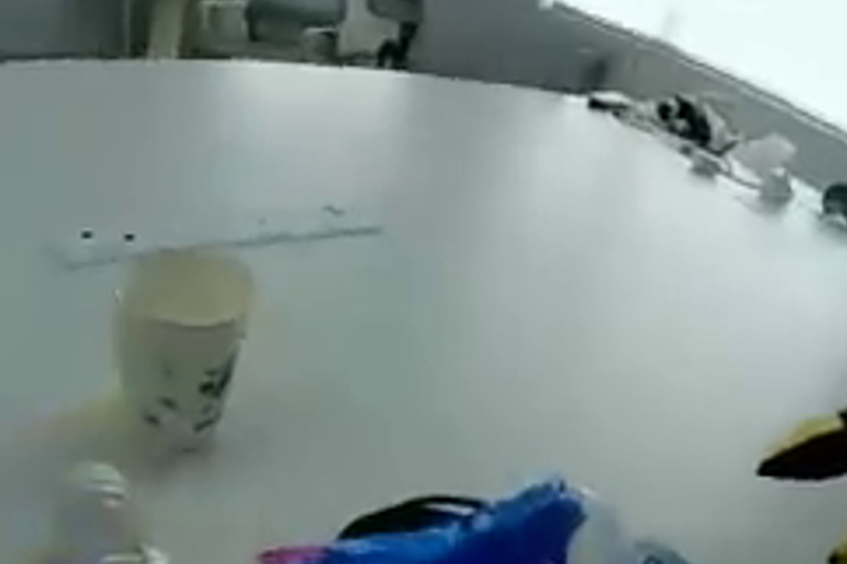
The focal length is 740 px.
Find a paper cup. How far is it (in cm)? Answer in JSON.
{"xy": [169, 397], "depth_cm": 33.0}
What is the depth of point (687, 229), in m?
0.914
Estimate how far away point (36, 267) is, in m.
0.464
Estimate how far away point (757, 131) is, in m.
2.181
